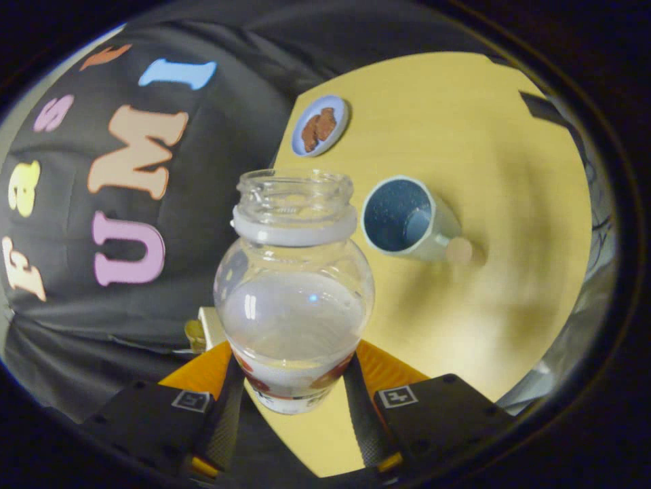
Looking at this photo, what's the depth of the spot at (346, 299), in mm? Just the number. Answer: 79
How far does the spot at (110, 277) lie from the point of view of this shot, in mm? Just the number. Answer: 522
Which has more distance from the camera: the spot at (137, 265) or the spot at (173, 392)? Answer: spot at (137, 265)
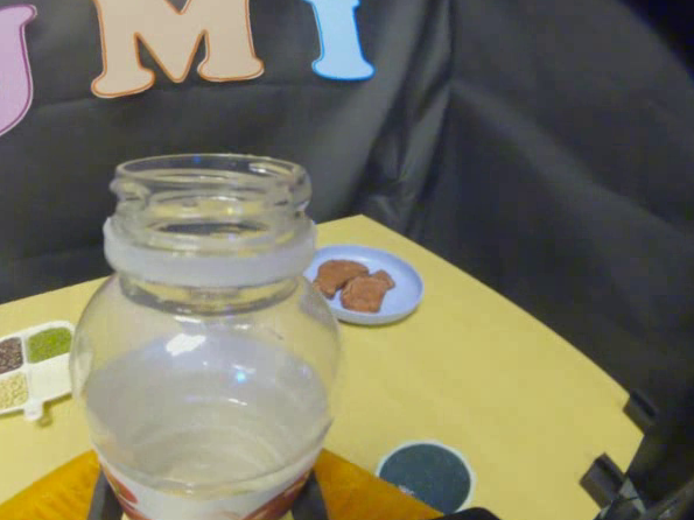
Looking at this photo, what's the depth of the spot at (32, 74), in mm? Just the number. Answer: 398
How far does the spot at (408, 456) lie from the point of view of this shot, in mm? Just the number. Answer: 234
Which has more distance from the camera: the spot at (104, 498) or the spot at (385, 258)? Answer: spot at (385, 258)
